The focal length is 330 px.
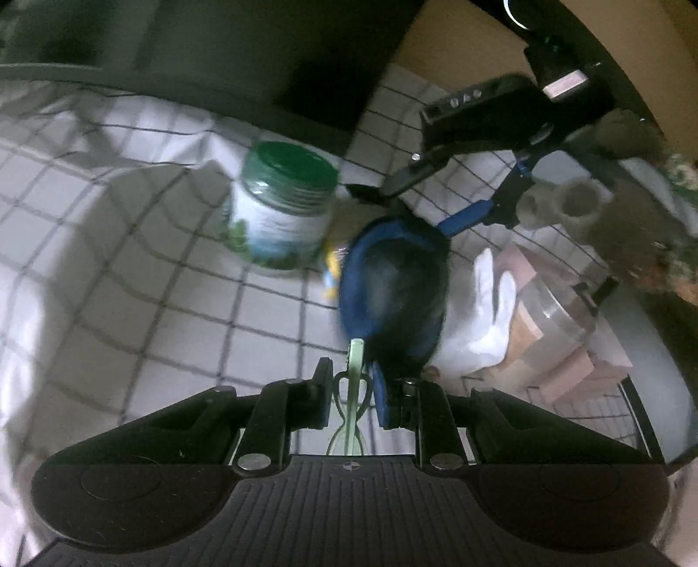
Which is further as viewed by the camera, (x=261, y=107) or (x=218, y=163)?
(x=218, y=163)

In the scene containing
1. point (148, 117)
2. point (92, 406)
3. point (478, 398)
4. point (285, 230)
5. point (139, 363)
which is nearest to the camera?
point (478, 398)

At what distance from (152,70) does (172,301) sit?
0.187 m

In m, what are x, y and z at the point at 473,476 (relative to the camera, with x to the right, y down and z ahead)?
(0.024, 0.037, 0.054)

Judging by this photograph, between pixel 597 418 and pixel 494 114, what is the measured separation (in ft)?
1.321

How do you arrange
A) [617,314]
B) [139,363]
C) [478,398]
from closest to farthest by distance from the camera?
1. [478,398]
2. [139,363]
3. [617,314]

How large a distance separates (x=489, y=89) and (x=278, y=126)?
6.11 inches

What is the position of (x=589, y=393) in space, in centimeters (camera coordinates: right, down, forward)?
(29.9, 13.1, 31.6)

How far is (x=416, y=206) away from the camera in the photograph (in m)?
0.348

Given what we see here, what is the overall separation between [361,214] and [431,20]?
0.838 feet

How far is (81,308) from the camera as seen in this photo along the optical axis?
0.138 meters

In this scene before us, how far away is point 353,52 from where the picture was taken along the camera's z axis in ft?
0.642

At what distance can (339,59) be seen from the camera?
19.8 cm

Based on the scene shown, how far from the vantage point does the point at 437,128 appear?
18.2 cm

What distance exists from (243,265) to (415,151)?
0.762ft

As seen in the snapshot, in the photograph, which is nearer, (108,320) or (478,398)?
(478,398)

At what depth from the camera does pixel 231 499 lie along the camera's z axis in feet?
0.153

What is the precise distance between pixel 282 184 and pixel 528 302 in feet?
0.679

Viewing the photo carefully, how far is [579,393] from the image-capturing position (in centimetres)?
30.2

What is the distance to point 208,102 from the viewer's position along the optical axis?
8.16 inches

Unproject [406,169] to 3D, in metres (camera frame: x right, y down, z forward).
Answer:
(0.040, -0.086, 0.224)

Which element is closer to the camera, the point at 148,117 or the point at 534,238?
the point at 148,117

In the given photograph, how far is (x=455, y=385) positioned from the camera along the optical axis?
254 millimetres
